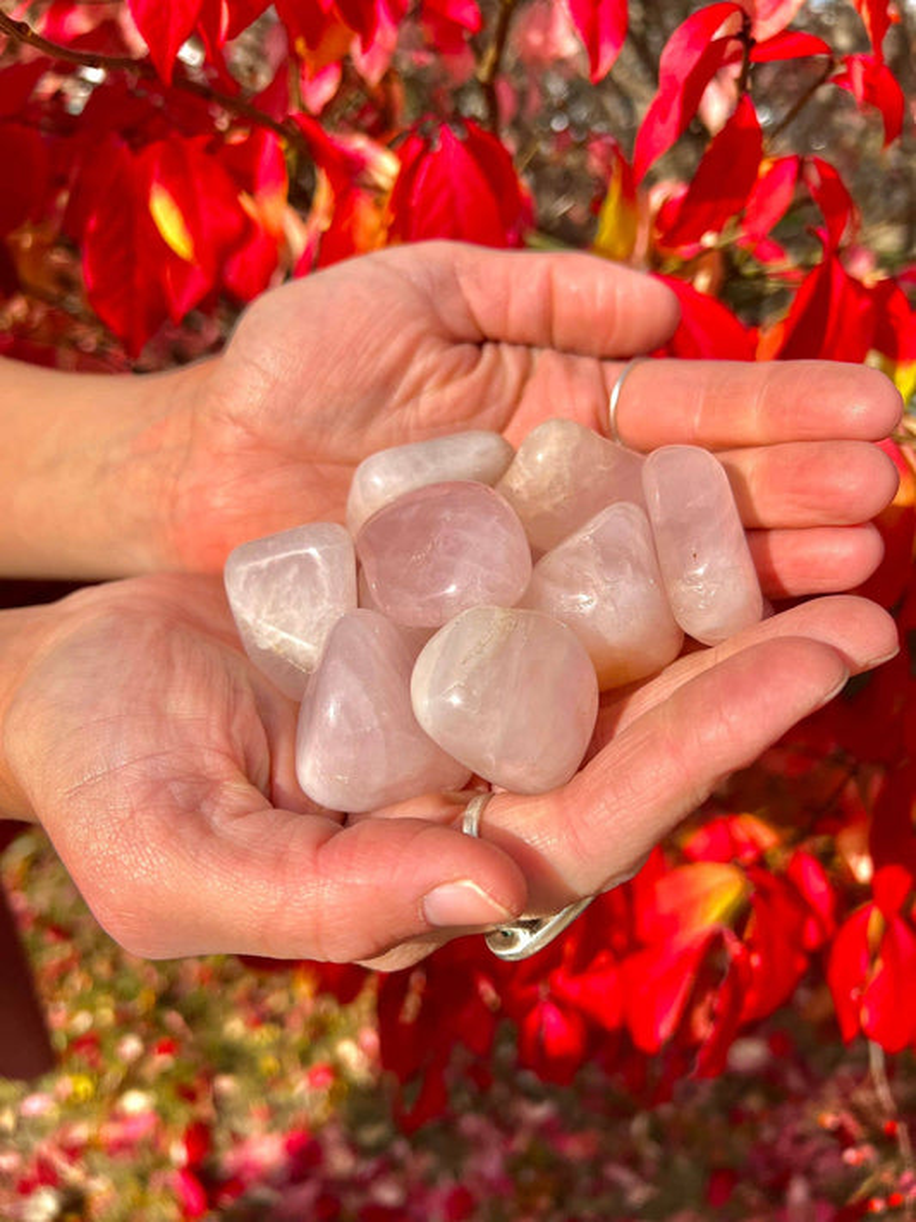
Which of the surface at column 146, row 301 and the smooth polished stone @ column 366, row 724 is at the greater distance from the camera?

the surface at column 146, row 301

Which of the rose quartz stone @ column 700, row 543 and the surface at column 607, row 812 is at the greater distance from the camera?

the rose quartz stone @ column 700, row 543

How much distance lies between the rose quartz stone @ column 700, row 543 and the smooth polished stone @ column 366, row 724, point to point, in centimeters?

~8.9 cm

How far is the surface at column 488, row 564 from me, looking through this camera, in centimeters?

~44.1 cm

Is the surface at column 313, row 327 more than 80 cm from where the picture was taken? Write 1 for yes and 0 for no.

0

